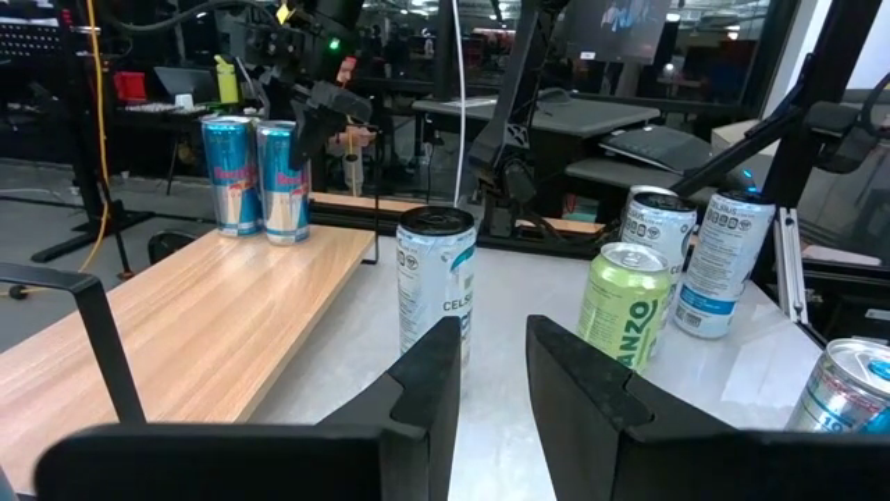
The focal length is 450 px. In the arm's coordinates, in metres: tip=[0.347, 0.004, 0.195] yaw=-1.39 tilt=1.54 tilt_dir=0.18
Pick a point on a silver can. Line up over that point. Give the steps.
Silver can: at (437, 230)
Spot straight below the gripper: below the picture
Gap right in the picture ≈ -0.015 m
Gap up in the picture ≈ 0.196 m
Picture right, in the arm's axes = (cos(yaw), sin(yaw)) = (cos(-1.39), sin(-1.39)) = (0.180, -0.984)
Picture up, in the arm's axes = (-sin(yaw), cos(yaw)) = (0.984, 0.180)
Move = gap right * picture right + gap up * picture up = -0.015 * (0.180, -0.984) + 0.196 * (0.984, 0.180) = (0.190, 0.050) m
Target = tip + move = (0.347, 0.004) + (0.190, 0.050) = (0.537, 0.054) m
Distance to move = sqrt(0.190^2 + 0.050^2) = 0.196 m
Already lined up (within 0.02 m)? 0.196 >= 0.02, so no
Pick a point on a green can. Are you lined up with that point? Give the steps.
Green can: at (629, 280)
Spot straight below the gripper: below the picture
Gap right in the picture ≈ 0.136 m
Gap up in the picture ≈ 0.222 m
Picture right, in the arm's axes = (cos(yaw), sin(yaw)) = (cos(-1.39), sin(-1.39)) = (0.180, -0.984)
Picture up, in the arm's axes = (-sin(yaw), cos(yaw)) = (0.984, 0.180)
Move = gap right * picture right + gap up * picture up = 0.136 * (0.180, -0.984) + 0.222 * (0.984, 0.180) = (0.243, -0.094) m
Target = tip + move = (0.347, 0.004) + (0.243, -0.094) = (0.590, -0.090) m
Distance to move = sqrt(0.243^2 + (-0.094)^2) = 0.261 m
Lined up (within 0.02 m)? 0.261 >= 0.02, so no
